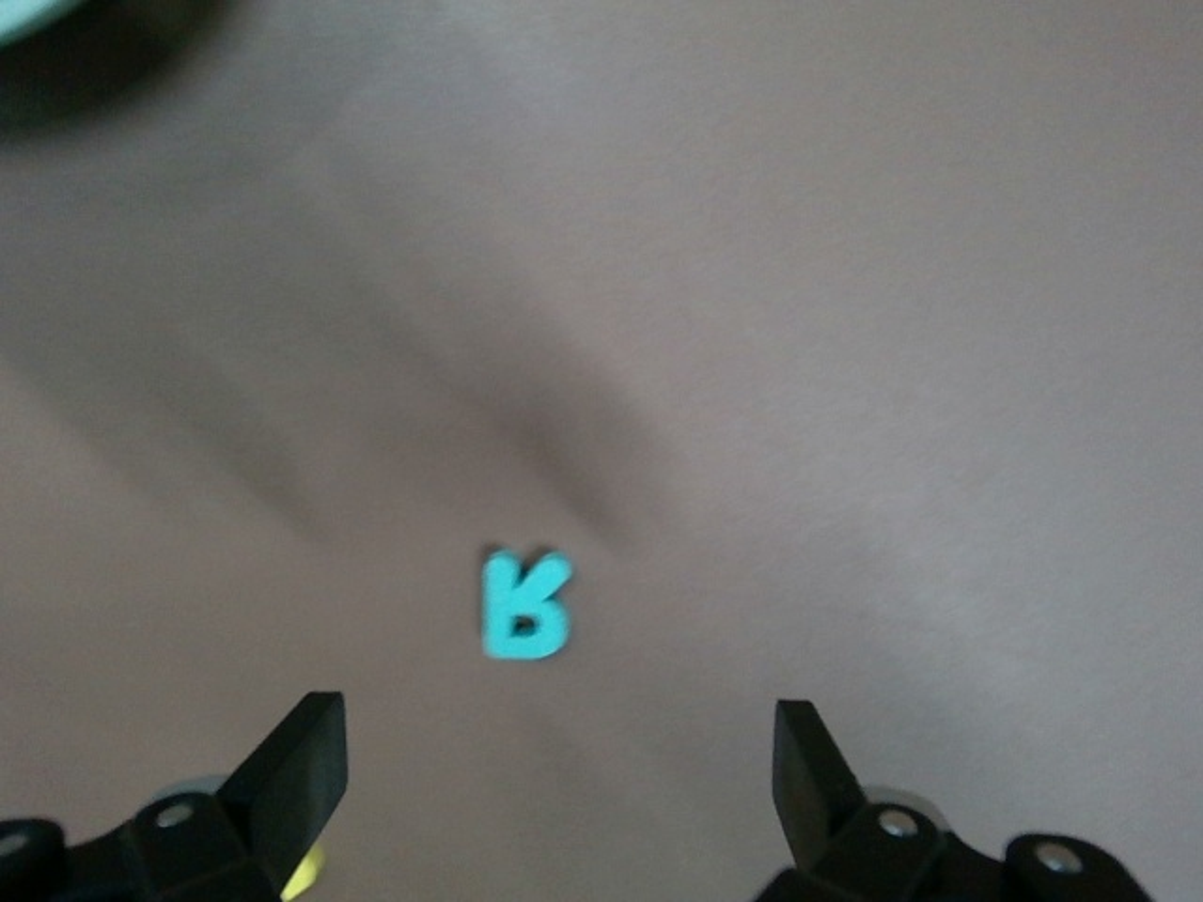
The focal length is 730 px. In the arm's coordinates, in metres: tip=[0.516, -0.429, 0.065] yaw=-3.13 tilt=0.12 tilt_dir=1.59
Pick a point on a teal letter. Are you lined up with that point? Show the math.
Teal letter: pixel (523, 611)
Spot straight below the gripper: (575, 605)
Gap right in the picture ≈ -0.015 m
Gap up in the picture ≈ 0.001 m
Picture right, in the arm's axes = (cos(yaw), sin(yaw)) = (cos(-3.13), sin(-3.13)) = (-1.000, -0.012)
Picture up, in the arm's axes = (-sin(yaw), cos(yaw)) = (0.012, -1.000)
Move = gap right × picture right + gap up × picture up = -0.015 × (-1.000, -0.012) + 0.001 × (0.012, -1.000) = (0.015, -0.001) m
New position = tip + move = (0.516, -0.429) + (0.015, -0.001) = (0.531, -0.430) m
Distance to move = √(0.015² + (-0.001)²) = 0.015 m
Lined up (within 0.02 m)? 0.015 < 0.02, so yes
